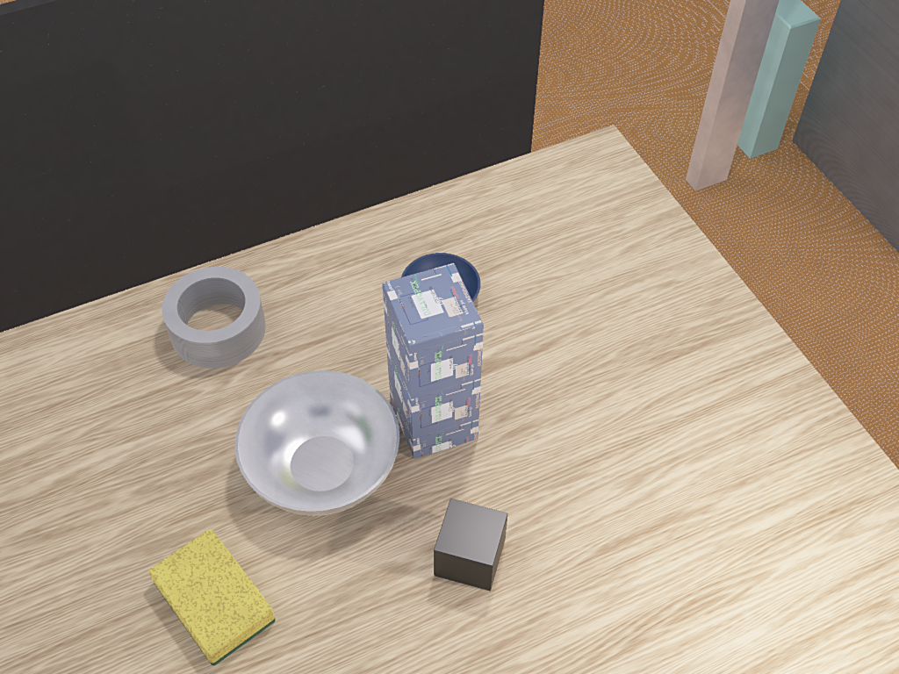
From the camera, how far is the bowl @ 317,442? In centimetres, please. Just the number.
116.9
Which one is deeper in the image, the spot at 488,359 or the cube @ 470,544?
spot at 488,359
How far off is the spot at 217,639 from whoever took this picture? In centimetres, please. Just the number.
101.4
the depth at the spot at 205,346? In centimetres, please. Just the number.
119.8
Along the viewing direction, how far away is the sponge @ 212,596? In centimetres, please. Just the number.
103.9
Quick one: depth of the spot at 375,453? In centimetres, please. Just the number.
115.1
From this vantage point, how far off is the spot at 218,661? In centimetres, please. Just the number.
102.5
Taking depth into account, what's the distance between the sponge @ 212,596 and the bowl @ 317,442? In centimetres, please. Just the number.
20.5
